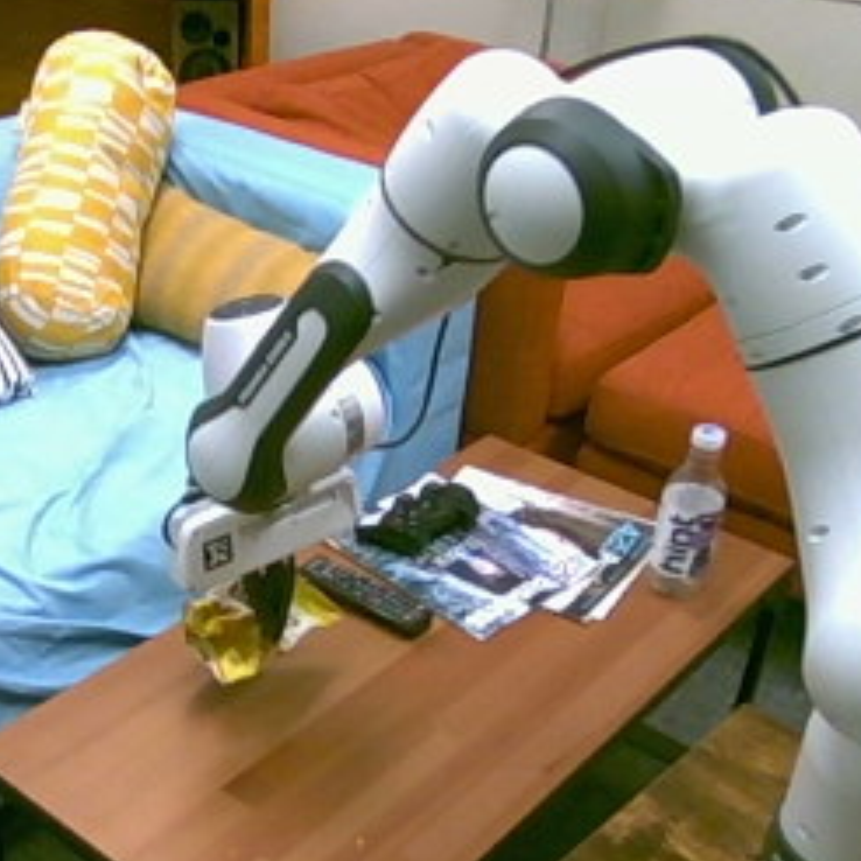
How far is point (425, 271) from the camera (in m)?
0.942
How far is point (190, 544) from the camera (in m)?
1.234
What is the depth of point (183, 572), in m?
1.246
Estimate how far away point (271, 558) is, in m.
1.295
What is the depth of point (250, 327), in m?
1.146
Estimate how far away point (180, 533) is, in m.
1.234
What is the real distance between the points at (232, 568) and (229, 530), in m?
0.039
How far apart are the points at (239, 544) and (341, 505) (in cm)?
11.4
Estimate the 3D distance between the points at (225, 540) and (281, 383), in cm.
26.4
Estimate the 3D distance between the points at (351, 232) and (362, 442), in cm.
21.7
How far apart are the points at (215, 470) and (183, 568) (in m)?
0.175
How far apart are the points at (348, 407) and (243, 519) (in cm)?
18.3
